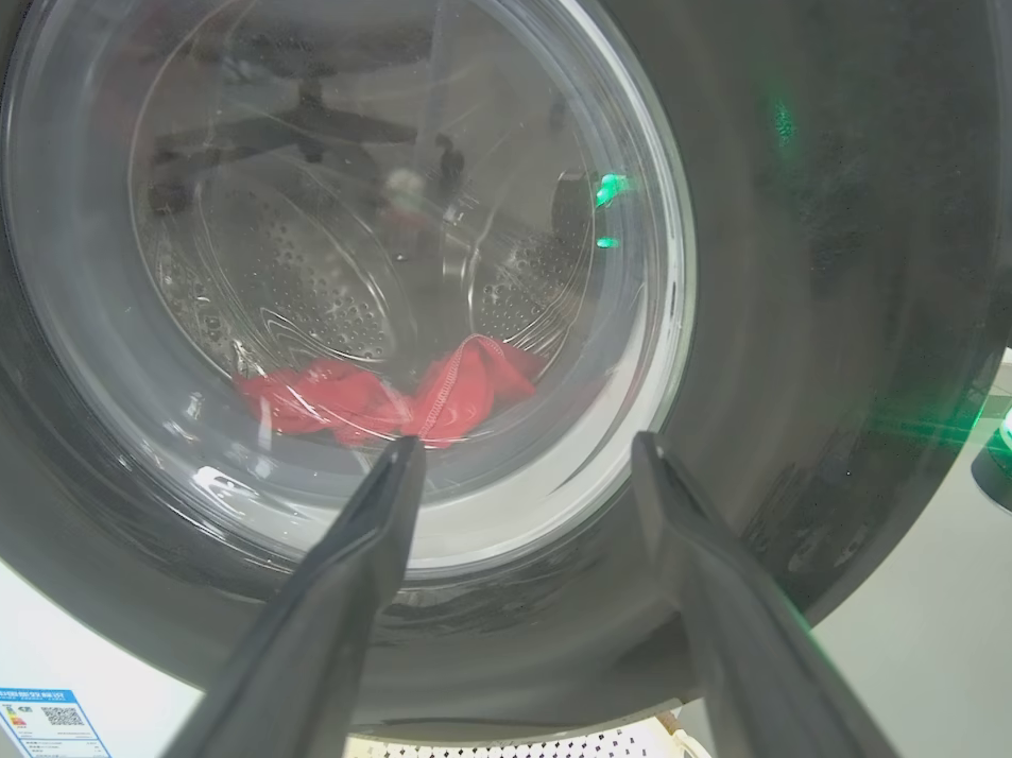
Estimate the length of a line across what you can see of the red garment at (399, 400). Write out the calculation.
Actual size ≈ 18.9 cm
Endpoints: (267, 421), (530, 380)
Size in pixels = √((530 - 267)² + (421 - 380)²) = 266 px
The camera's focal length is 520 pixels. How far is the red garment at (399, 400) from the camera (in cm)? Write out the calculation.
Distance from the camera = focal length · actual size / size in pixels = 520 · 18.9 / 266 = 36.9 cm
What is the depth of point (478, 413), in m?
0.38
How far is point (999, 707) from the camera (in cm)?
62.7
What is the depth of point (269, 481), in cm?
33.7
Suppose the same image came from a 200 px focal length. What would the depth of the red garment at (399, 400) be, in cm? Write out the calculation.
Distance from the camera = focal length · actual size / size in pixels = 200 · 18.9 / 266 = 14.2 cm
